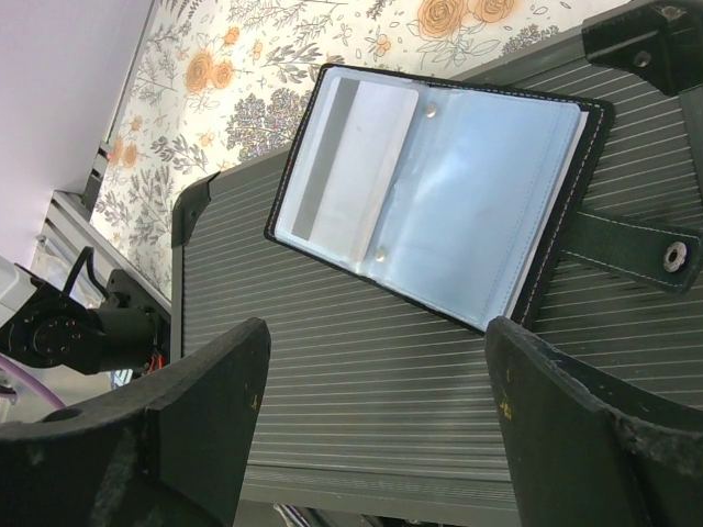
the spot at 267,342 distance from viewpoint ... 15 centimetres
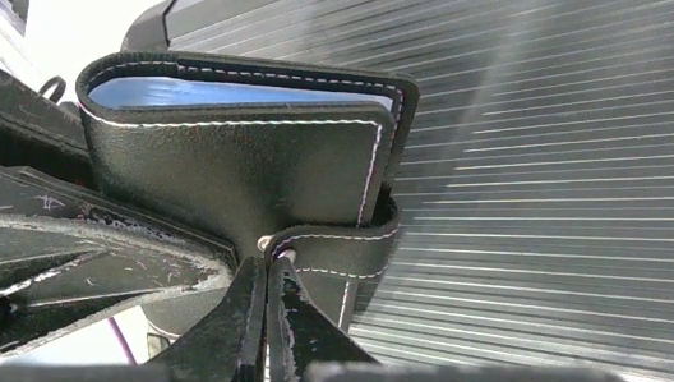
the spot at 3,5 distance from viewpoint ... 57 centimetres
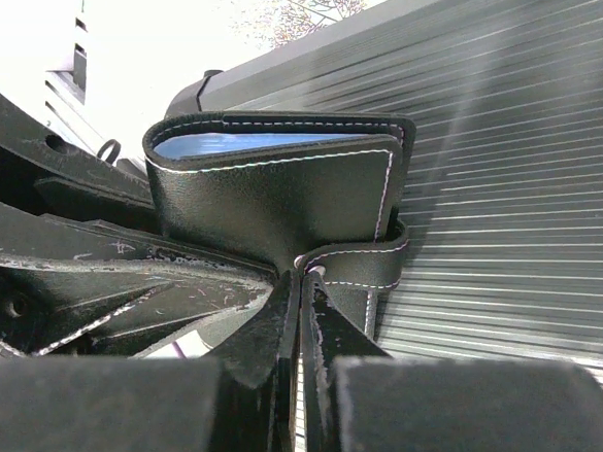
the spot at 507,195 distance from viewpoint ... 14 centimetres
